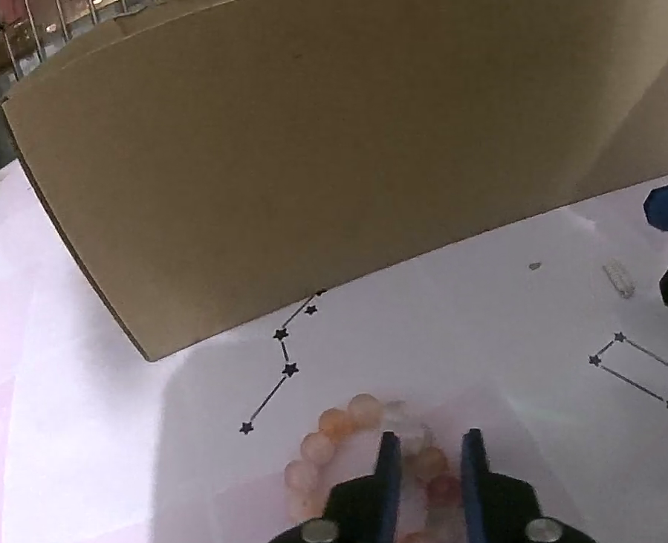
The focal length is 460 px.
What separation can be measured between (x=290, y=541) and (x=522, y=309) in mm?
117

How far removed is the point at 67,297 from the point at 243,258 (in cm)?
13.0

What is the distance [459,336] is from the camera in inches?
5.91

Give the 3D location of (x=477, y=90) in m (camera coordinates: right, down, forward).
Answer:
(0.044, -0.061, 0.138)

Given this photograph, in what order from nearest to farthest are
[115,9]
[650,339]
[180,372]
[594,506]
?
1. [594,506]
2. [650,339]
3. [180,372]
4. [115,9]

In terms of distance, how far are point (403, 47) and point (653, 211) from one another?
0.105m

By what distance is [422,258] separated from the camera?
18.1 cm

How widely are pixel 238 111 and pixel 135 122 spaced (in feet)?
0.096

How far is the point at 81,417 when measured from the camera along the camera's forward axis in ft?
0.514

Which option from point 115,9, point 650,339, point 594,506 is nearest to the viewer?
point 594,506

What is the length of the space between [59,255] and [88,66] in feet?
0.628

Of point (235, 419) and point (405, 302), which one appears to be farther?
point (405, 302)

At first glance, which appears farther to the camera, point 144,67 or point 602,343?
point 602,343

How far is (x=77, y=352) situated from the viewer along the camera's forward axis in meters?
0.184

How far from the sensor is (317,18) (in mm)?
109

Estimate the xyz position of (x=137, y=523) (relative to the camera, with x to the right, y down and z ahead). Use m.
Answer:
(-0.068, 0.076, 0.121)

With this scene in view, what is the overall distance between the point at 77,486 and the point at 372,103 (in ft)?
0.537

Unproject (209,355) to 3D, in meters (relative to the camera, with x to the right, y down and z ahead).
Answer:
(-0.048, 0.030, 0.166)

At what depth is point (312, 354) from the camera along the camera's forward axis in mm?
157

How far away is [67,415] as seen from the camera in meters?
0.159

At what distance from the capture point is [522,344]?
0.142 m

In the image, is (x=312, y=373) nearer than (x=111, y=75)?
No

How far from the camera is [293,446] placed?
132 millimetres
